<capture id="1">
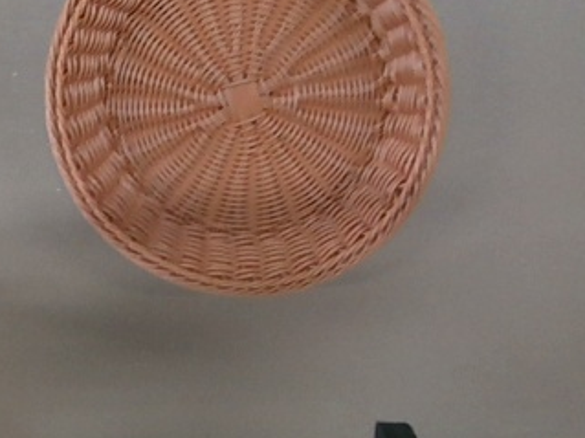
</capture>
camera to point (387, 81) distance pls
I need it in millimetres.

551mm, roughly.

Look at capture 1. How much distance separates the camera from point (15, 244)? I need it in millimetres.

About 588mm.

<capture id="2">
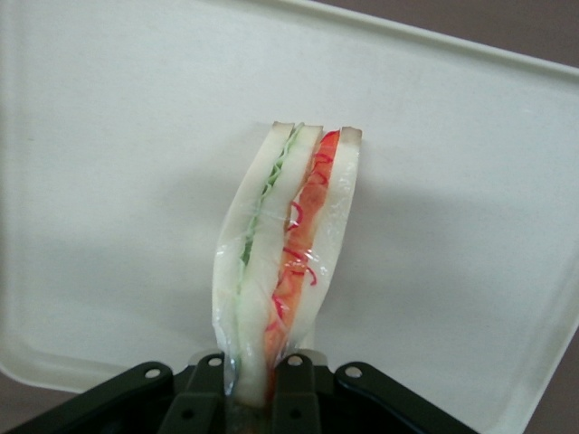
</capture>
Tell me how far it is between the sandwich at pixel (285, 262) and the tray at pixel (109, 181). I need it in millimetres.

approx 141mm

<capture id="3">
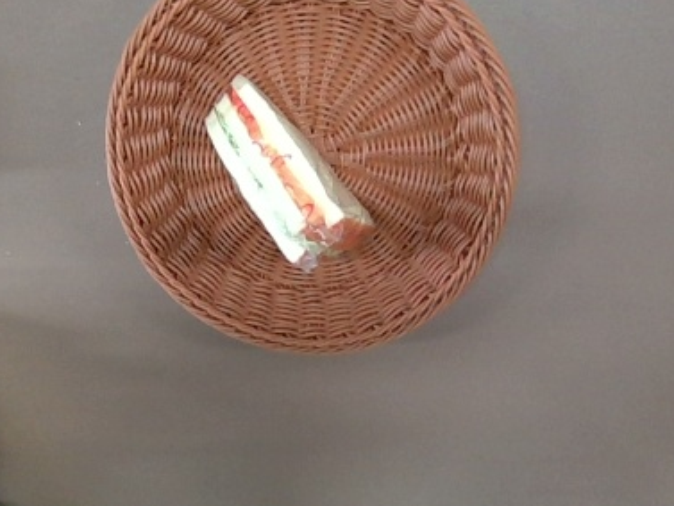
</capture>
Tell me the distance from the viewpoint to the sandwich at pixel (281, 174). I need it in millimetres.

Maybe 457mm.

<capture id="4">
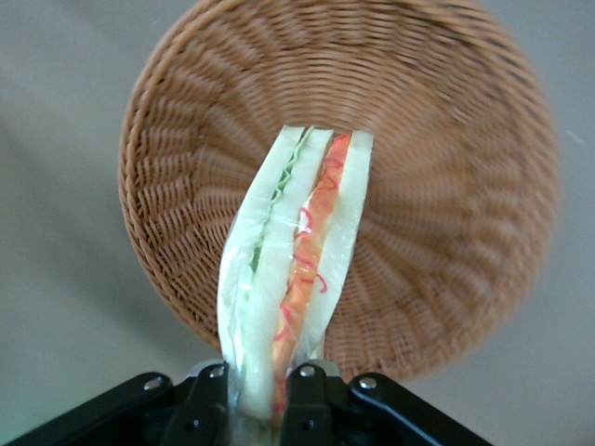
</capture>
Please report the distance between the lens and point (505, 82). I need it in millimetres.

About 198mm.

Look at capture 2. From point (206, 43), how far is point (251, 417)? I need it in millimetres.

About 181mm.

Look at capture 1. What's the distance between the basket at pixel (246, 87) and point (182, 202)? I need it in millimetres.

I'd say 106mm.

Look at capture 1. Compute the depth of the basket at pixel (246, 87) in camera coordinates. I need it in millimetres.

The camera is 553mm from the basket at pixel (246, 87).

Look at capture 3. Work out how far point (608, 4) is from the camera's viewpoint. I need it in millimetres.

516mm, roughly.

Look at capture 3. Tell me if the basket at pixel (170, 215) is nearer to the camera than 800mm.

yes

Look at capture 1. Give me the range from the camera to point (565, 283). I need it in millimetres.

Point (565, 283) sits about 624mm away.

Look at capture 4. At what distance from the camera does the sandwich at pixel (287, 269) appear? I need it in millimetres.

About 136mm.

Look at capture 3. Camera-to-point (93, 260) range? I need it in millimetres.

Looks like 581mm.

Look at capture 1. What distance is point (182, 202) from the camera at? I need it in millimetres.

About 573mm from the camera.

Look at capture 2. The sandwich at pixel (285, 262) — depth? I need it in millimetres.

The depth is 130mm.

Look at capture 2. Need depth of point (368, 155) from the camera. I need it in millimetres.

The camera is 208mm from point (368, 155).

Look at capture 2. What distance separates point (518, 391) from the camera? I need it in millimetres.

Roughly 258mm from the viewpoint.

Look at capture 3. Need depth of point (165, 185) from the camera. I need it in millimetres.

Somewhere near 540mm.

